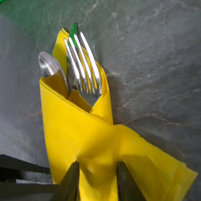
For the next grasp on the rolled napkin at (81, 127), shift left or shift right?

left

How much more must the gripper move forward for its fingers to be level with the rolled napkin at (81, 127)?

about 0.4 inches

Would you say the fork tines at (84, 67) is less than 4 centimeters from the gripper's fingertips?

no

